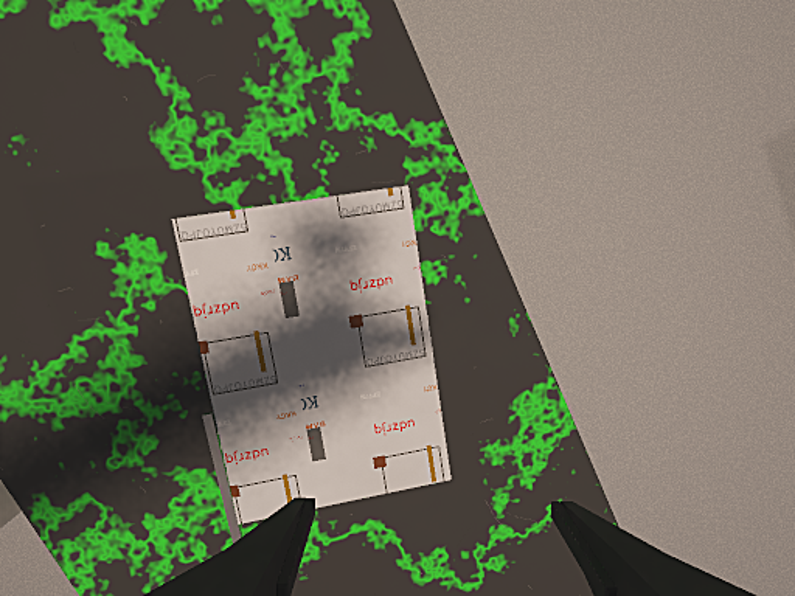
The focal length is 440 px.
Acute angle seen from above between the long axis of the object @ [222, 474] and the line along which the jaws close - 79°
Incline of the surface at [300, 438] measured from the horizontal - 0°
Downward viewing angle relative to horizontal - 81°
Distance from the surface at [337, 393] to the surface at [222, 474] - 7 in
